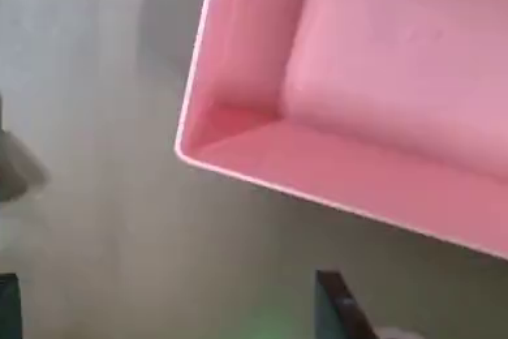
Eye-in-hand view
The separation between the fingertips and the pink box at 404,64 measures 340 mm.
